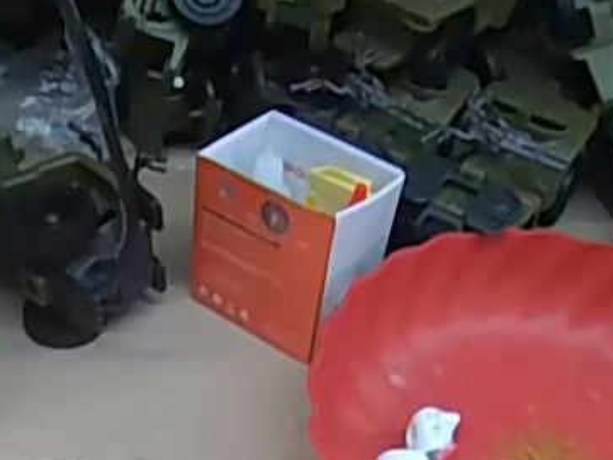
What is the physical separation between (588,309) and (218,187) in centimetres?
21.5

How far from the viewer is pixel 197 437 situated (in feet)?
1.580

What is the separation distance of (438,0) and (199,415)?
302 millimetres

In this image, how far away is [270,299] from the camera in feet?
1.708

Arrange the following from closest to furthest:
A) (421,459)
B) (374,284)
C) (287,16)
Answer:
(421,459) → (374,284) → (287,16)

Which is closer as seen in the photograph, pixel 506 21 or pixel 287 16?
pixel 287 16

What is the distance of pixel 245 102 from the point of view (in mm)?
645

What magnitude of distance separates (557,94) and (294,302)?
0.274m

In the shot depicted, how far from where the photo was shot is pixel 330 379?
46.1cm

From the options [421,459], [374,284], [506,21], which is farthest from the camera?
[506,21]

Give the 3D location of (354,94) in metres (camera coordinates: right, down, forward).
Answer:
(0.028, -0.081, 0.582)

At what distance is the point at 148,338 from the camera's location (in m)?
0.533

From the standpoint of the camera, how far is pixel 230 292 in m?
0.537

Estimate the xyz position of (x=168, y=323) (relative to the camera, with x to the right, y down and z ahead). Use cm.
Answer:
(-7.7, 5.3, 54.8)

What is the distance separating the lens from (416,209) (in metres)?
0.547

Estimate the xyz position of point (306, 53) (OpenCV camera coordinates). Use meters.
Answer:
(0.000, -0.115, 0.634)

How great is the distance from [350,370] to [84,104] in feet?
0.859

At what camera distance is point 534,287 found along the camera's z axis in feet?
1.784

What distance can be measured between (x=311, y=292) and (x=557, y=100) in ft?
0.854

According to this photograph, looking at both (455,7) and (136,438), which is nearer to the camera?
(136,438)

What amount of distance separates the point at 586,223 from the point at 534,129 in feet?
0.314

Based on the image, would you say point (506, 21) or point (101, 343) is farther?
point (506, 21)

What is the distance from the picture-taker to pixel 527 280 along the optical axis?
0.543 meters
